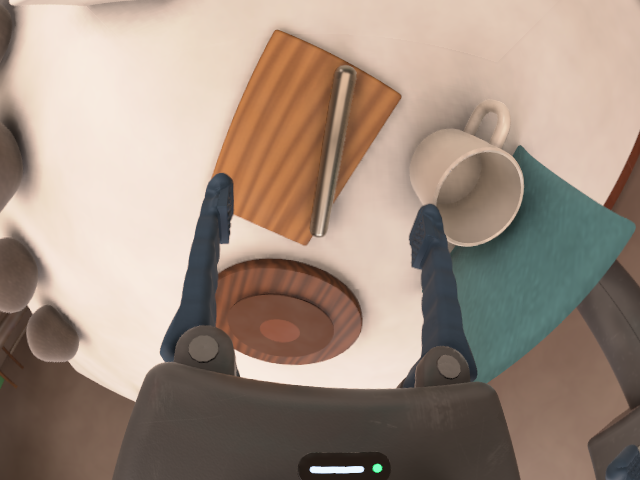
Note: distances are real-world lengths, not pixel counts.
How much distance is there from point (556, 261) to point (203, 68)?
0.331 metres

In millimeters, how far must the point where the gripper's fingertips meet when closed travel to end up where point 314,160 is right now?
70

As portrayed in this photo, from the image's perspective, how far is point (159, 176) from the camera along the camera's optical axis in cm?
24.2

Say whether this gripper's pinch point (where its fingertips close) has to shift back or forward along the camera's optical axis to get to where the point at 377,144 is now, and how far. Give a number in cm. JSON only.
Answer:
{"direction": "forward", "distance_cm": 4.8}

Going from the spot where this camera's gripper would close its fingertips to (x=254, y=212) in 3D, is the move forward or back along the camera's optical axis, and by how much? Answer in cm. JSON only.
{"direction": "forward", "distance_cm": 8.2}

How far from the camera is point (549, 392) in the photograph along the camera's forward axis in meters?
1.114

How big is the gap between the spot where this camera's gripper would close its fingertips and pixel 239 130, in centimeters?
11.0

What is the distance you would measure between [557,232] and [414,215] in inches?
5.82

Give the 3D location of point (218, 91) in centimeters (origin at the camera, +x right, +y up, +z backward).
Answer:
(-9.0, 13.2, -19.5)

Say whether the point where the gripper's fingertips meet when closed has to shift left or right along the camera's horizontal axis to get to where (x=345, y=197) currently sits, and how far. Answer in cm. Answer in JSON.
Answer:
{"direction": "right", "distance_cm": 2.1}

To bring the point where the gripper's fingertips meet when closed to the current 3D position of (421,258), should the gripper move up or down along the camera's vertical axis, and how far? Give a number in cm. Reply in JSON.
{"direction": "down", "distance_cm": 3.4}

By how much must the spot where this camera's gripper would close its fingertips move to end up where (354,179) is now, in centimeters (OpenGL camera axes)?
(2.9, 3.5, -6.9)

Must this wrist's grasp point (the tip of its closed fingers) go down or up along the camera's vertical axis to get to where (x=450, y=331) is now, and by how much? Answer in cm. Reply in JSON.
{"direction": "down", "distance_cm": 5.7}

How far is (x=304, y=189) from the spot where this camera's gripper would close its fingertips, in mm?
74

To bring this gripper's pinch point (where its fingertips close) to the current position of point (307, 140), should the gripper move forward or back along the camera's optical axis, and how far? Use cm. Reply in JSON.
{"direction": "forward", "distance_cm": 4.0}

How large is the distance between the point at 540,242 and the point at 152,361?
29.41 inches

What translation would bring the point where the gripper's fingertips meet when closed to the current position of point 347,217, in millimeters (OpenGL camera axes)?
(24, 1, -93)

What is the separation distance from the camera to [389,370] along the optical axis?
0.463m

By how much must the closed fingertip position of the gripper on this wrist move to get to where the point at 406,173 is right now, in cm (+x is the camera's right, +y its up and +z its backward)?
(7.9, 4.1, -6.3)

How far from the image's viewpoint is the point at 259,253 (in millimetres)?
298
